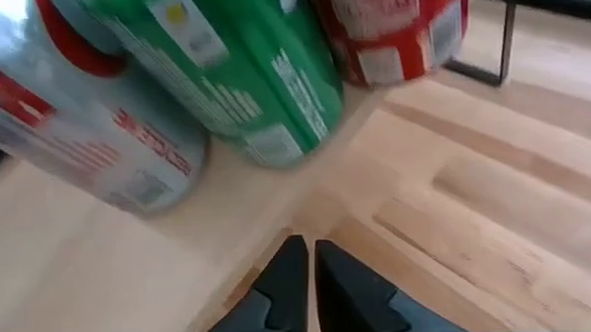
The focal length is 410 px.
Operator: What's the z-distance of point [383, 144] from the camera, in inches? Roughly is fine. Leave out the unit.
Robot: 14
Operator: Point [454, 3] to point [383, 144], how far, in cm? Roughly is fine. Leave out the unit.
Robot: 19
